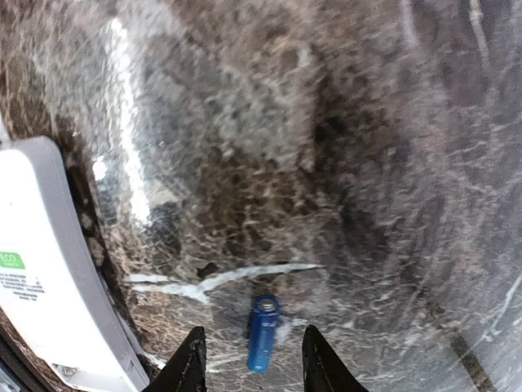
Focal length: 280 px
Pointing the fingers straight at the remote at (41, 278) calls for a shift of 72 millimetres left and 31 millimetres up.
